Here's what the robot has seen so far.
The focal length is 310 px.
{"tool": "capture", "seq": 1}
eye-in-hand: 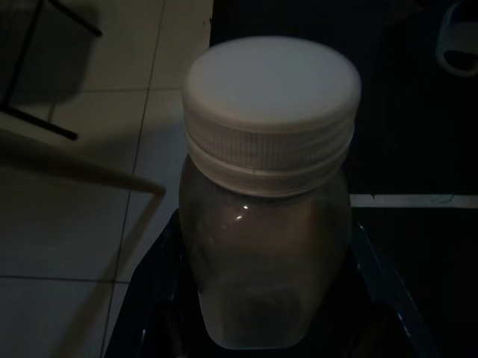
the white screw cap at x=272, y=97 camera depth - 5.5 cm.
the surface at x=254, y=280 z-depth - 6.9 cm.
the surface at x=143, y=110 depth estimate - 93.3 cm.
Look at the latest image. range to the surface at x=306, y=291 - 7.4 cm.
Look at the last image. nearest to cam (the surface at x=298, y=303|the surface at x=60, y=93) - The surface at x=298, y=303.
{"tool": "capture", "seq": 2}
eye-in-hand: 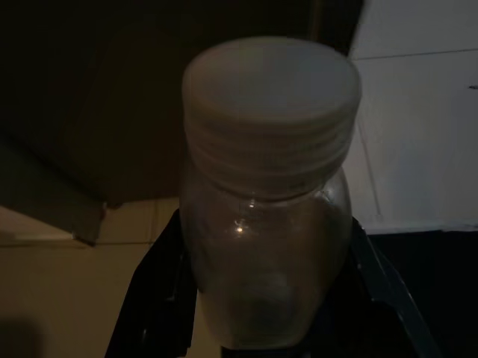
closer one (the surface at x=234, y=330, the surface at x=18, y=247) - The surface at x=234, y=330.
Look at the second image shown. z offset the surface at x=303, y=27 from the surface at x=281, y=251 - 25.1 cm.
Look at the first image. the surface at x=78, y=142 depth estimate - 91.5 cm.
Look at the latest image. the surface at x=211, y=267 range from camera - 7.2 cm.
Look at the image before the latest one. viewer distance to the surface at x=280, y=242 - 6.3 cm.
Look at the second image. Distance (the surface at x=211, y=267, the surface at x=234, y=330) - 2.7 cm.
